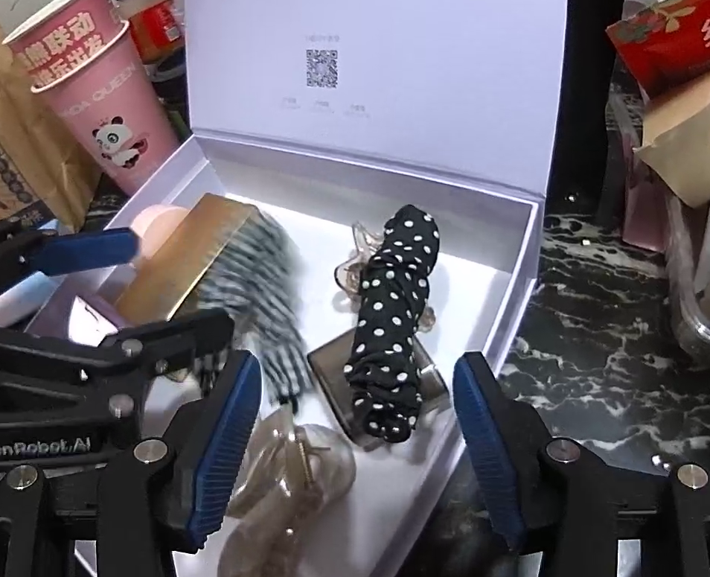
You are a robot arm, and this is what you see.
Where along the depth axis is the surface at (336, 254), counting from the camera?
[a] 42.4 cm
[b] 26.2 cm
[b] 26.2 cm
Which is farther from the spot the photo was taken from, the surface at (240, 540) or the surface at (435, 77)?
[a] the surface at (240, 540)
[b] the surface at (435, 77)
[b] the surface at (435, 77)
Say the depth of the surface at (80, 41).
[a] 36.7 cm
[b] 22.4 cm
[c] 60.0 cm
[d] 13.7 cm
[b] 22.4 cm
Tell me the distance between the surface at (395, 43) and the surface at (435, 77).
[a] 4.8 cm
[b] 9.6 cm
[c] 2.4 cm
[c] 2.4 cm
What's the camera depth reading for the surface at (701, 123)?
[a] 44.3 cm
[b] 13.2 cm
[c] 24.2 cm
[b] 13.2 cm
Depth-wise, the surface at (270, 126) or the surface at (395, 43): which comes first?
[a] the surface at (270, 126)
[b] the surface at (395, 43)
[b] the surface at (395, 43)
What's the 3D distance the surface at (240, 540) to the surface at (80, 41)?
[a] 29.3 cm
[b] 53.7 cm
[a] 29.3 cm
